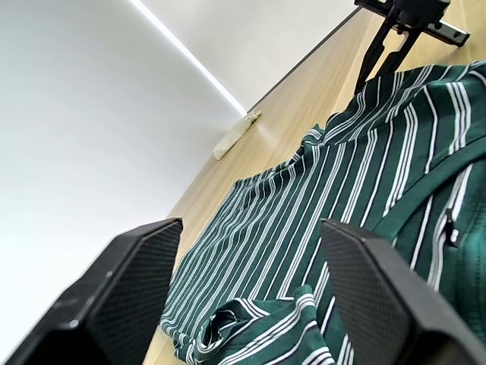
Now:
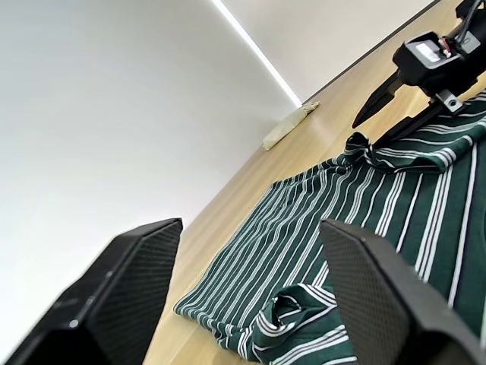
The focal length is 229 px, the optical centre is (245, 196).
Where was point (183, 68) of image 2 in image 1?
[121, 83]
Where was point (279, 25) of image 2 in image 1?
[216, 39]
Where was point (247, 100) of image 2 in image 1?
[193, 112]
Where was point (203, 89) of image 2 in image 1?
[145, 103]
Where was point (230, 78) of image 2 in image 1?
[173, 91]
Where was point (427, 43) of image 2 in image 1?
moved
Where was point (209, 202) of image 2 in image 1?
[164, 217]
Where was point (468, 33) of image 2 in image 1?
moved
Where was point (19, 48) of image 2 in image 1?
out of view
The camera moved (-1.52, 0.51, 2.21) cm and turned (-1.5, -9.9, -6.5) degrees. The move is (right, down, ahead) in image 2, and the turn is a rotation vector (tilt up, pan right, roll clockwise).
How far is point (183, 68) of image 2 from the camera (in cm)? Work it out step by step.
Match in image 1: (121, 83)
Lens distortion: small
With the camera's turn undone = (121, 83) rotated by (1.5, 9.9, 6.5) degrees = (180, 73)
Parallax in y = 73 - 68 = 5 px, too small to triangulate
Estimated depth ≈ 79.4 cm
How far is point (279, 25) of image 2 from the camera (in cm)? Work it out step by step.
Match in image 1: (216, 39)
Lens distortion: small
With the camera's turn undone = (216, 39) rotated by (1.5, 9.9, 6.5) degrees = (274, 30)
Parallax in x = 274 - 279 = -5 px, too small to triangulate
Estimated depth ≈ 91.2 cm
